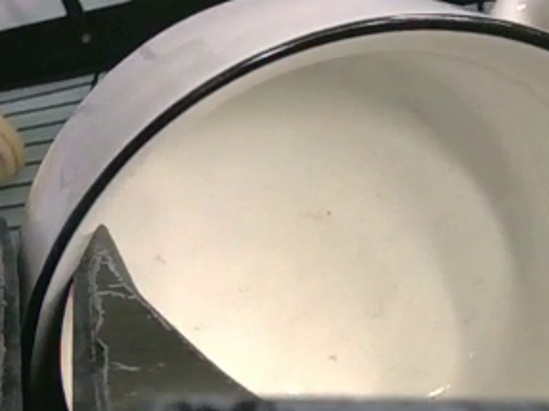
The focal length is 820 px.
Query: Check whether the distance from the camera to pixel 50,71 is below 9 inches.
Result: no
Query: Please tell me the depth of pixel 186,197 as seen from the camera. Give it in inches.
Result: 6.1 inches
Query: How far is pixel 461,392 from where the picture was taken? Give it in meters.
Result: 0.176 meters
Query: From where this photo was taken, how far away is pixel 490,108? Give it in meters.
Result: 0.149 meters
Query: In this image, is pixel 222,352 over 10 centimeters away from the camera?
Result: yes
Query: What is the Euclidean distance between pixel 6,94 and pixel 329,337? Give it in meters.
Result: 0.436 meters
